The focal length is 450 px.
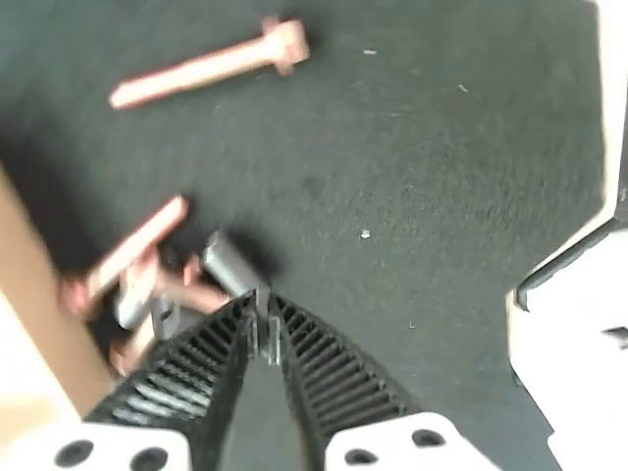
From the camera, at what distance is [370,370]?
0.322 feet

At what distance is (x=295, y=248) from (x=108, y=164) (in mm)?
94

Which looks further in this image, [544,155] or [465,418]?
[465,418]

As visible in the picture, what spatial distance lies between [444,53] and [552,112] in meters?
0.060

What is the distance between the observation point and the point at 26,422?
249mm

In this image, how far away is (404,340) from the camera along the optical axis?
0.255m

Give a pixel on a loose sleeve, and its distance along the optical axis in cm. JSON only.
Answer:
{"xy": [228, 263], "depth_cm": 21.2}

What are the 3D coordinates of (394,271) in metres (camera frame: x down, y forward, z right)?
(0.022, 0.232, 0.046)

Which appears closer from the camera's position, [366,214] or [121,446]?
[121,446]

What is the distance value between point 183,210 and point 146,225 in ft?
0.061

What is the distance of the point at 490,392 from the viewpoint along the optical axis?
0.922ft

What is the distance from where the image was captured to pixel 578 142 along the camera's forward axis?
209mm

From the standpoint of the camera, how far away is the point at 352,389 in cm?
9.4

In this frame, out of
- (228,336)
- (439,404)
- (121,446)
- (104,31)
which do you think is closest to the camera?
(121,446)

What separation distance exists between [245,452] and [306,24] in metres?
0.253

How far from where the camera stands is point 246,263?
0.721 ft

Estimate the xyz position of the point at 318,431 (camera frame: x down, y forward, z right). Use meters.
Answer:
(0.038, 0.084, 0.002)

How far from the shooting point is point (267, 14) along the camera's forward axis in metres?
0.177
